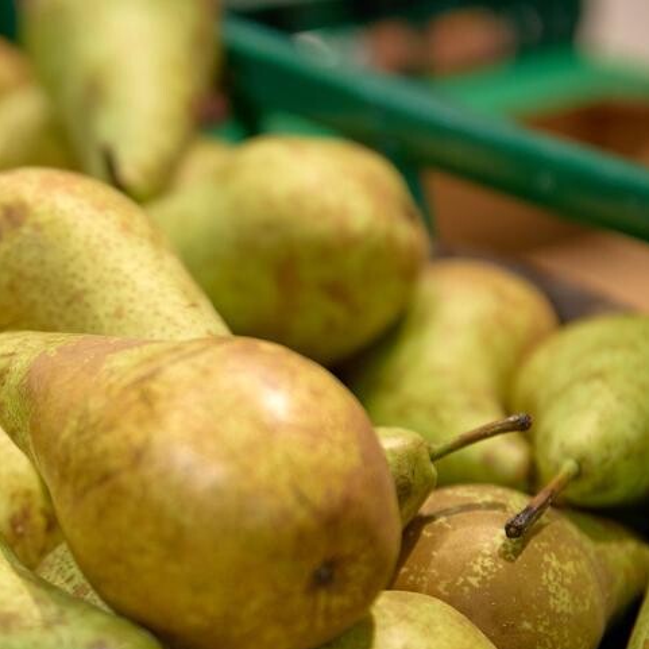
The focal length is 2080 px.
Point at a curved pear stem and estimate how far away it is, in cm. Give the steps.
Pixel: (482, 433)
Opposite edges: (431, 452), (529, 417)
Size in pixels = sqrt((529 - 431)^2 + (452 - 417)^2) = 104 px
Actual size ≈ 2.5 cm
Distance from the camera = focal length * actual size / size in pixels = 2080 * 2.5 / 104 = 50.0 cm
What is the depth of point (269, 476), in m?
0.427
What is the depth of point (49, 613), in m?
0.460
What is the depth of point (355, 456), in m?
0.437
